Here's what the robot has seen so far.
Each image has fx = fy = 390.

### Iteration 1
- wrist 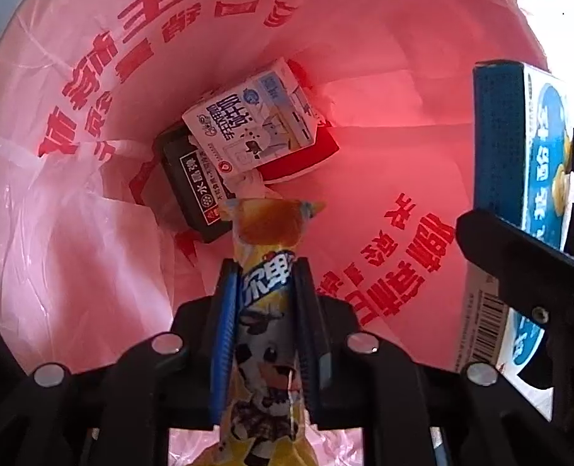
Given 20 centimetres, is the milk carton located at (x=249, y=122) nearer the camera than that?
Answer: nope
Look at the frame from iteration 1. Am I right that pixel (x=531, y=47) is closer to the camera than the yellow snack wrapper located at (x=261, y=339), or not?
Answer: nope
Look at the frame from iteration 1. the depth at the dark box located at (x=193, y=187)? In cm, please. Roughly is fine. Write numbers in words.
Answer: thirty-four centimetres

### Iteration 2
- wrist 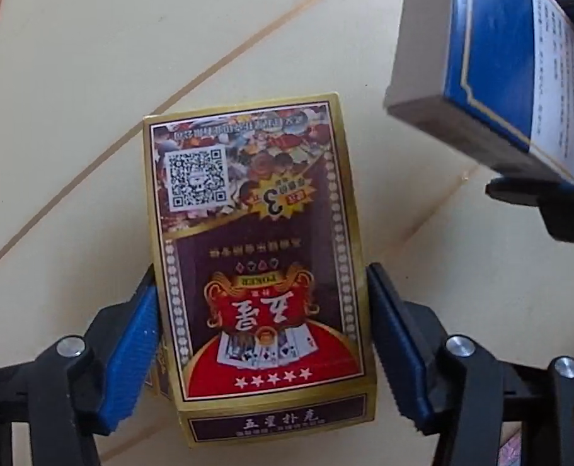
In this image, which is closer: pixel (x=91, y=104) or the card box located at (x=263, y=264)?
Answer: the card box located at (x=263, y=264)
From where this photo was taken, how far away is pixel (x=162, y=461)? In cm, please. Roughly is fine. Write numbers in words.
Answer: fourteen centimetres
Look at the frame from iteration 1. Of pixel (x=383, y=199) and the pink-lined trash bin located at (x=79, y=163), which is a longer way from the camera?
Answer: pixel (x=383, y=199)
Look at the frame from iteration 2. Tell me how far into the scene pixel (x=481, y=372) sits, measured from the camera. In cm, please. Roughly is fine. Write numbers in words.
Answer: seven centimetres
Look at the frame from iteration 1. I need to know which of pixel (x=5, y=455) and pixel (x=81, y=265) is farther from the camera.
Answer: pixel (x=81, y=265)
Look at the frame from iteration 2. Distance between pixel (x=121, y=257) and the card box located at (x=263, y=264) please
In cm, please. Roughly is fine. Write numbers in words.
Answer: seven centimetres
